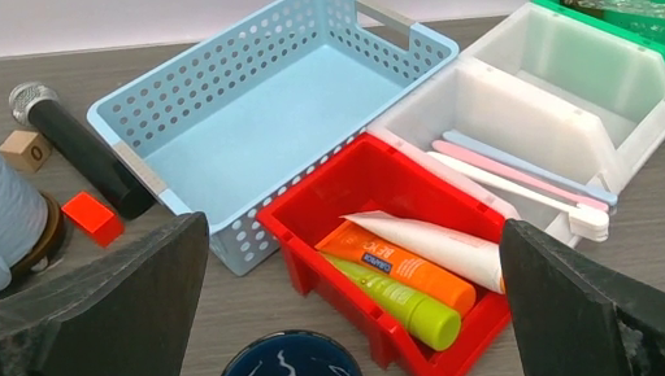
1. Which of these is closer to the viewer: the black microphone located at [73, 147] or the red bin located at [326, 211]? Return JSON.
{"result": "red bin"}
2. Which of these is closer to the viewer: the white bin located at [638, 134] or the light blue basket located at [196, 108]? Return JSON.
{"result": "white bin"}
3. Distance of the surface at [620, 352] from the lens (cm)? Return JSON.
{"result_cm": 8.0}
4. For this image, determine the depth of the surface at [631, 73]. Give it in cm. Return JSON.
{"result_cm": 50.9}
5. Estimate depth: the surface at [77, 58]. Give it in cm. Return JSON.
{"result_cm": 72.5}
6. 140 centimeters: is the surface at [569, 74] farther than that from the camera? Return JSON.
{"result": false}
